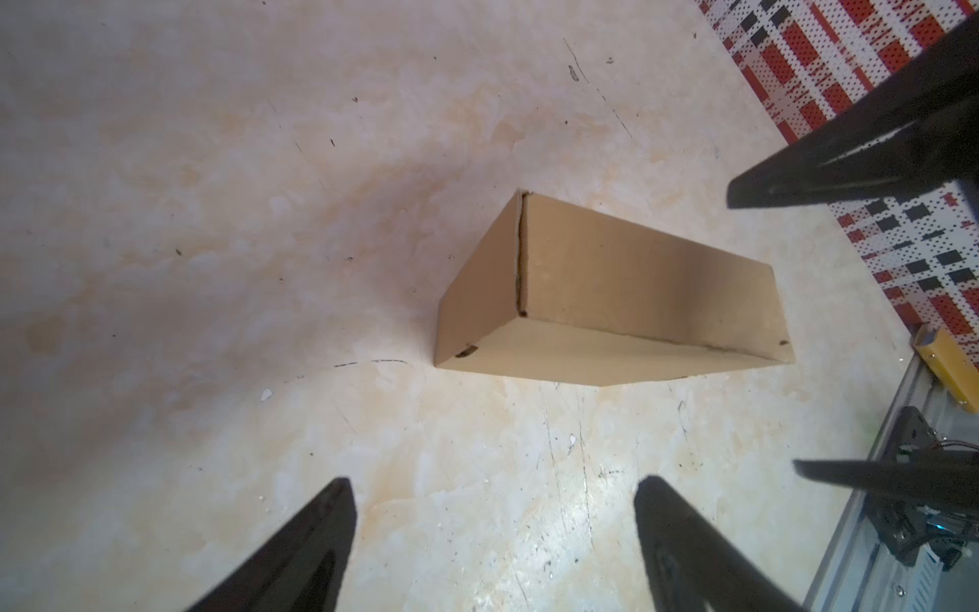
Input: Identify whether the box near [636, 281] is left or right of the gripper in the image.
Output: Right
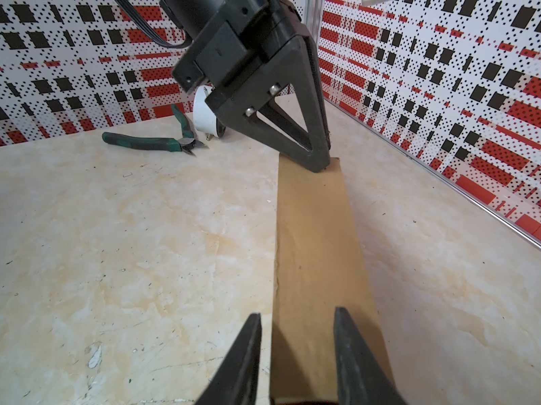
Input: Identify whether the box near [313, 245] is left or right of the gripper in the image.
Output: Right
